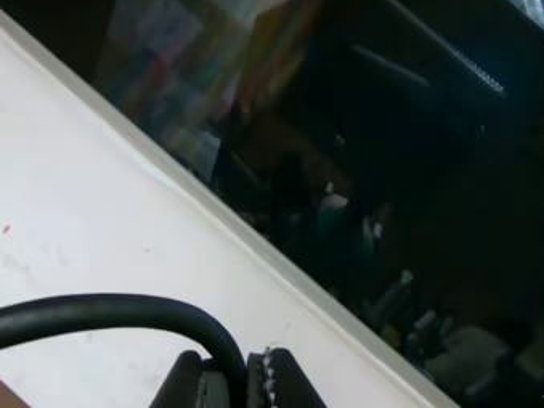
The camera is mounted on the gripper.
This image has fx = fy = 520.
What's the camera's distance to pixel (374, 275)? [m]
=> Close to 0.686 m.
Depth of pixel (419, 175) from the viewer? [m]
=> 0.674 m, roughly.
Find the distance between pixel (225, 190) and the camera. [m]
=> I'd estimate 0.689 m.
How far from the camera would you say pixel (92, 244) is? [m]
=> Depth: 0.669 m.
